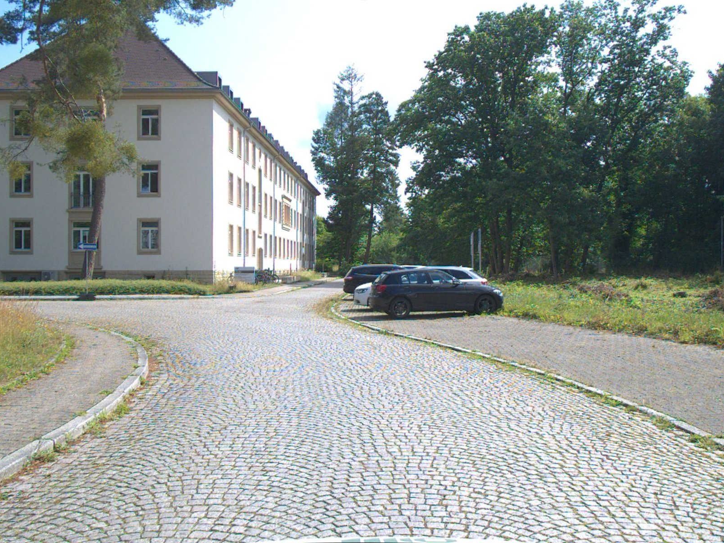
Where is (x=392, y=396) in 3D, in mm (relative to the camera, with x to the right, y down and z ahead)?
(354, 1401, 8609)

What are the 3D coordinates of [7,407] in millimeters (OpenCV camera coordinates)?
(-3742, 1370, 7698)

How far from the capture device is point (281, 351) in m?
13.2

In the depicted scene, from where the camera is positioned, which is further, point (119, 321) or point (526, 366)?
point (119, 321)

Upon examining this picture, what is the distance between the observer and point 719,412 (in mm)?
8088

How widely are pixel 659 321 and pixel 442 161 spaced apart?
163ft

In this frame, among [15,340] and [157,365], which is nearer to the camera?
[15,340]

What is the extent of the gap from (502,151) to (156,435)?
6703 cm

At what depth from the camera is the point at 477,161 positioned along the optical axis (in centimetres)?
6835

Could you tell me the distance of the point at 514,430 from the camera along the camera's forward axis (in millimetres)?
6905

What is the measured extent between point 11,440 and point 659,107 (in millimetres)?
66495

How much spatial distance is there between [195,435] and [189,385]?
3000mm

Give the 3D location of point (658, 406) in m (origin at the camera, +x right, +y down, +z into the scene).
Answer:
(3.42, 1.48, 8.43)

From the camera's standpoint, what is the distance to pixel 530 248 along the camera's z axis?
77.8m

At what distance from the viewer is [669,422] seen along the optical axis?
7.58m

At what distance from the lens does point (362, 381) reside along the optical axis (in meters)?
9.68

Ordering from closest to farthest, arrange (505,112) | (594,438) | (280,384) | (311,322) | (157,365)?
(594,438) < (280,384) < (157,365) < (311,322) < (505,112)

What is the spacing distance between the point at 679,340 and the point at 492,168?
52952 millimetres

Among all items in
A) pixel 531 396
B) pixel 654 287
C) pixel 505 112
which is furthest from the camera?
pixel 505 112

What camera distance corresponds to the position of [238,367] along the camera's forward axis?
1132cm

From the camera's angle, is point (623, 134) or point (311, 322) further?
point (623, 134)

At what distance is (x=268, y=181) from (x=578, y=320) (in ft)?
171

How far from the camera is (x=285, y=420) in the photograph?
23.7 feet
